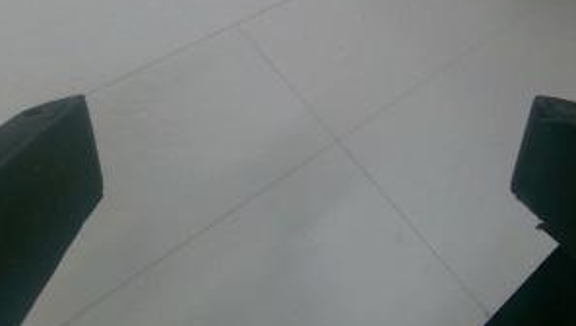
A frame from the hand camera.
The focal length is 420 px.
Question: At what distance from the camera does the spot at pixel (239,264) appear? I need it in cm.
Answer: Around 18.7 cm

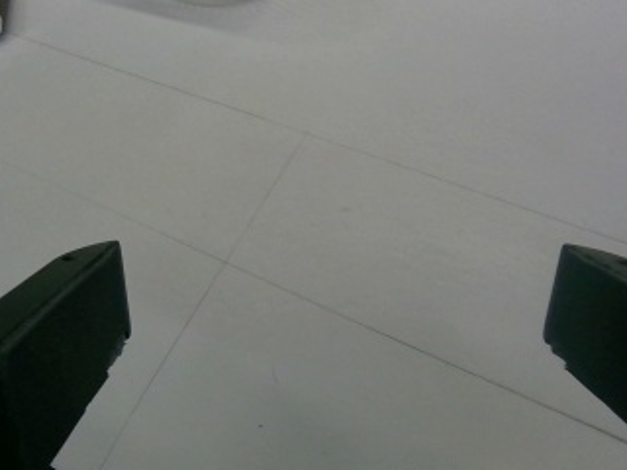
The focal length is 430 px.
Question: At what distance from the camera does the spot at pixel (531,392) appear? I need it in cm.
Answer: Around 18.2 cm

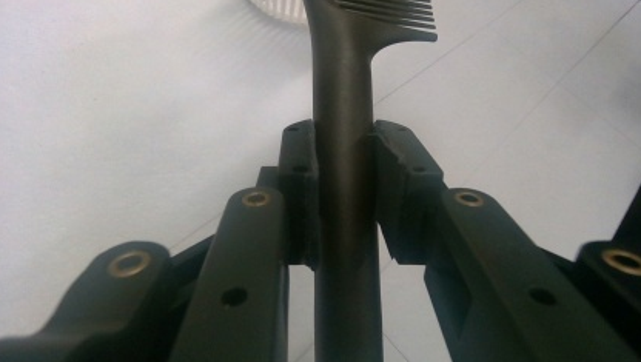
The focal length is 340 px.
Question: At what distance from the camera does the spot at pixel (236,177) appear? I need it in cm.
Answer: Around 22.0 cm

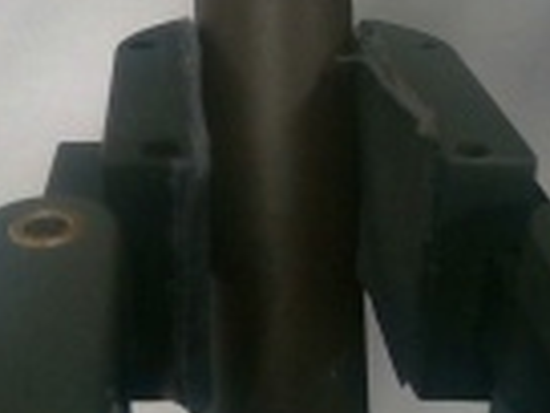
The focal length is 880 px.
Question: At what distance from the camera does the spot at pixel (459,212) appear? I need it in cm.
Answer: Around 8.5 cm

